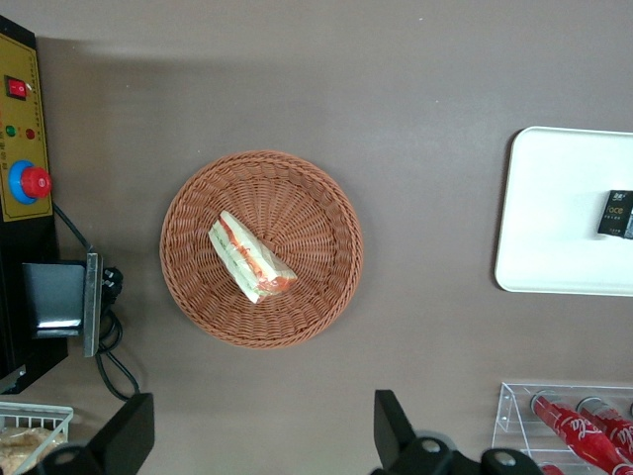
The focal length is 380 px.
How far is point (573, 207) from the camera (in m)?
0.615
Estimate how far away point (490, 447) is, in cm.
67.5
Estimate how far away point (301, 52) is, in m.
0.566
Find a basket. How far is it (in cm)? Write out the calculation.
Location: (293, 207)
Edges: (160, 249), (362, 249)
Apparent size = 362 - 160 = 202 px
Actual size ~ 29.4 cm
Depth = focal length * actual size / apparent size = 380 * 29.4 / 202 = 55.3 cm
